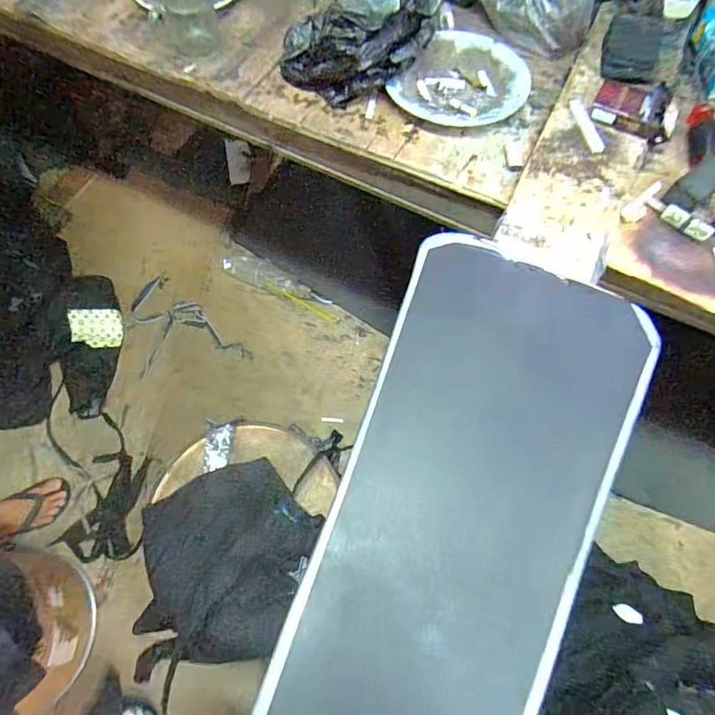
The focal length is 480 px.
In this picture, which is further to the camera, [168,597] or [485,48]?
[168,597]

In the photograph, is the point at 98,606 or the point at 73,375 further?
the point at 73,375

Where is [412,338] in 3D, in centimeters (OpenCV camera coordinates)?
(5.5, -1.9, 47.4)

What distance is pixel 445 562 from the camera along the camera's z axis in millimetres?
395

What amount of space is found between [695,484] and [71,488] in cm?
156.9

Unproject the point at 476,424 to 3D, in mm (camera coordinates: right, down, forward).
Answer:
(110, 62, 439)

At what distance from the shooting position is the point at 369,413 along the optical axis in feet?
1.472

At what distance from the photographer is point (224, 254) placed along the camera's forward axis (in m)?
1.480

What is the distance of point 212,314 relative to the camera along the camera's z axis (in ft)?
4.614

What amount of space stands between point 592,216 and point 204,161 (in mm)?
1384

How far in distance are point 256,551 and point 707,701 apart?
0.712 meters

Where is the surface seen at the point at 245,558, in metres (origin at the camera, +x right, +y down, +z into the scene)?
(-0.185, 0.331, 0.786)

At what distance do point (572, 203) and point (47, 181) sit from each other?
5.355 feet

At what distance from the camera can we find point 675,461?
122.4 centimetres

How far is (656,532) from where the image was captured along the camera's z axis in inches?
47.75

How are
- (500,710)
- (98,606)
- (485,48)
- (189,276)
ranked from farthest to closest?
(189,276) → (98,606) → (485,48) → (500,710)

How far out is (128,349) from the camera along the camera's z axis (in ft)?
4.434

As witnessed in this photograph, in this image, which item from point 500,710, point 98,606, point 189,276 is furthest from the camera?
point 189,276

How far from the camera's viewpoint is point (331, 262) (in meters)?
1.449

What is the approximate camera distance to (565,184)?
577 mm

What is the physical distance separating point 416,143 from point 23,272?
4.103ft

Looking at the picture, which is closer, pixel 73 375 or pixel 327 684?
pixel 327 684

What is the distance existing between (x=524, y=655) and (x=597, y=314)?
317 mm
